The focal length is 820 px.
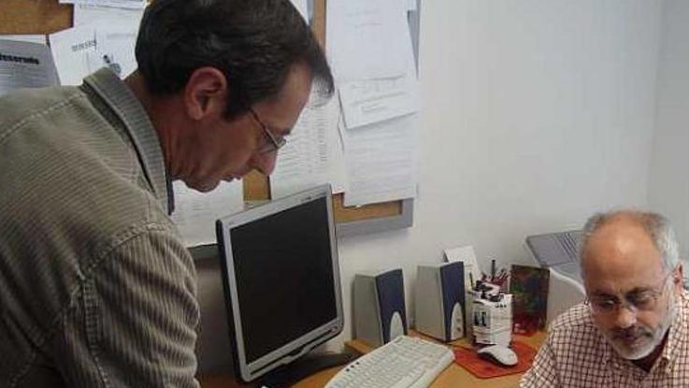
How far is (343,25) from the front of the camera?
2103 millimetres

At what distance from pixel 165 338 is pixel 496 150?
1.81 m

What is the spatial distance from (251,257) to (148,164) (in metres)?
0.97

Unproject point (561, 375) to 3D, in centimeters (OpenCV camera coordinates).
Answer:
(45, 38, 171)

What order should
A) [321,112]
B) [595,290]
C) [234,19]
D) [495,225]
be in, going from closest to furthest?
[234,19] < [595,290] < [321,112] < [495,225]

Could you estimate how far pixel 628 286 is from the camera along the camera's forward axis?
157cm

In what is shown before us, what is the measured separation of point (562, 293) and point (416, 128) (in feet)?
2.03

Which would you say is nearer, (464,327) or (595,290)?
(595,290)

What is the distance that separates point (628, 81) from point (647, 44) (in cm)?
15

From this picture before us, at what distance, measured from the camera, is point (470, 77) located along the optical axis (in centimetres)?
238

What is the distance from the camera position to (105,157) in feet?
2.77

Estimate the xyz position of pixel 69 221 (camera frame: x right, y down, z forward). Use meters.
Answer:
(-0.26, 0.03, 0.79)

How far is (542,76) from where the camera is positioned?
2522 mm

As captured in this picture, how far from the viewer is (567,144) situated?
8.61 feet

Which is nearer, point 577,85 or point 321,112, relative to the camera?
point 321,112

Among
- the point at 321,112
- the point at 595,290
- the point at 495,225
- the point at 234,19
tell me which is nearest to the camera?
the point at 234,19

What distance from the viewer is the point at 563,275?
2.32m

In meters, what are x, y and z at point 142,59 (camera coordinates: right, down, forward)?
(-0.23, -0.16, 0.96)

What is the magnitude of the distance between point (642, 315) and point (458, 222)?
921mm

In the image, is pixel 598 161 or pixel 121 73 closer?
pixel 121 73

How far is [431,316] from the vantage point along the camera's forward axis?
7.52ft

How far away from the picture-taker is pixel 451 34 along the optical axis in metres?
2.32

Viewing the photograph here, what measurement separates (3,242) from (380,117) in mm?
1493
